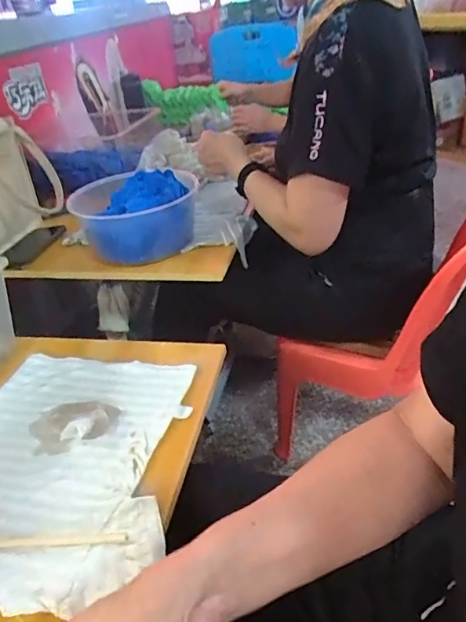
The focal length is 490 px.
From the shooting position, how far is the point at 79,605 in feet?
1.335

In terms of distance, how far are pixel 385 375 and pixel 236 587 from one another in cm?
60.1

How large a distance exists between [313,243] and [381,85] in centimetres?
26.0

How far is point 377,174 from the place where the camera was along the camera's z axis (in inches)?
30.87

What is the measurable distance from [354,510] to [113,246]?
602 millimetres

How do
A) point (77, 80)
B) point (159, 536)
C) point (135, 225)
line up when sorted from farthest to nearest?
point (77, 80)
point (135, 225)
point (159, 536)

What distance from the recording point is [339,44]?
669mm

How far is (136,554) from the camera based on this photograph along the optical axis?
446 millimetres

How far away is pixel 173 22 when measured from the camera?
2325mm

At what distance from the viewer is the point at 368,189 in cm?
78.7

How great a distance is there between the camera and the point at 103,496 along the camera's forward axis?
500mm

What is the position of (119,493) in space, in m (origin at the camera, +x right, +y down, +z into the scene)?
(-0.116, 0.186, 0.501)

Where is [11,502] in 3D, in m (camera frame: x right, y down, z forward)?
(-0.229, 0.197, 0.507)

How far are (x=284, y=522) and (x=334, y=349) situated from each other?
591 mm

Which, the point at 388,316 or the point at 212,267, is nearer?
the point at 212,267

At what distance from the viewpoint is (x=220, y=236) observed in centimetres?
90.9

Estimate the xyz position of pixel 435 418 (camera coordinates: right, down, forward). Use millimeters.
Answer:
(145, 77, 352)

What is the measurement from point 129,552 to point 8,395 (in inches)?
12.02

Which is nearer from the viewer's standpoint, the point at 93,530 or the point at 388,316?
the point at 93,530

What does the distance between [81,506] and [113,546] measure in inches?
2.31

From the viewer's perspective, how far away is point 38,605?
0.414m

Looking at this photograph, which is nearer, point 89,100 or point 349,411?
point 349,411

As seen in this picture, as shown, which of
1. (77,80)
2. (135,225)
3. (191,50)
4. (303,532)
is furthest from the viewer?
(191,50)
